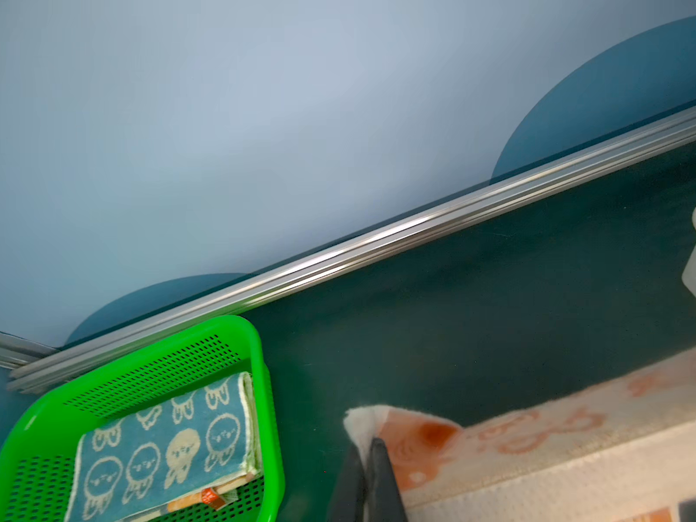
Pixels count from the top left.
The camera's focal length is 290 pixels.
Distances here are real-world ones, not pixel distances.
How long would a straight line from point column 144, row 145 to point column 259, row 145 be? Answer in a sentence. They're about 10.8 cm apart.
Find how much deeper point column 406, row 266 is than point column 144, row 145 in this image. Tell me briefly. by 15.8 cm
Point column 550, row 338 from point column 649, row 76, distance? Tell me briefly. Somewhere around 33.8 cm.
